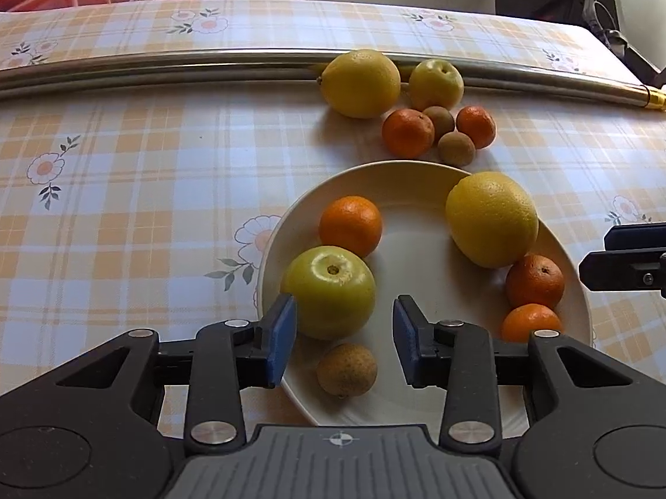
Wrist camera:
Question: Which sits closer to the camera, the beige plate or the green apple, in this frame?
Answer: green apple

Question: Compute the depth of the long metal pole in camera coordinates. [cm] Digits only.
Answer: 32.1

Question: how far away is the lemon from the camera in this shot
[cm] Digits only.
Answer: 31.6

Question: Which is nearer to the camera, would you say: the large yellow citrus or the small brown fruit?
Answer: small brown fruit

